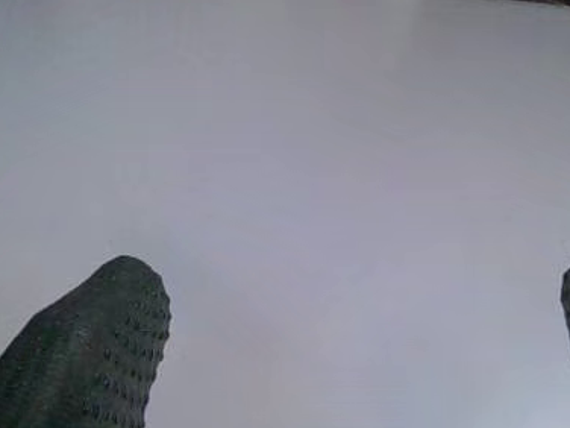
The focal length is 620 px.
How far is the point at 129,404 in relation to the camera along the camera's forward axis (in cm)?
8.2

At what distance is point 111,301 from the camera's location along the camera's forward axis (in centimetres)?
8.2

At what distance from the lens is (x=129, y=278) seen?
0.090 meters

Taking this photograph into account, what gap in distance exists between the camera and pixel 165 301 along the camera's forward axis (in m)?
0.102

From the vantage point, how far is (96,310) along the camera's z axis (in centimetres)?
7.9

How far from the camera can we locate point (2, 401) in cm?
6.4

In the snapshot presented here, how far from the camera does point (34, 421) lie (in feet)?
0.203

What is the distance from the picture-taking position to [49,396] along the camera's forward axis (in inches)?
2.54

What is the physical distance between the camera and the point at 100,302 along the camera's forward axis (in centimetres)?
8.1
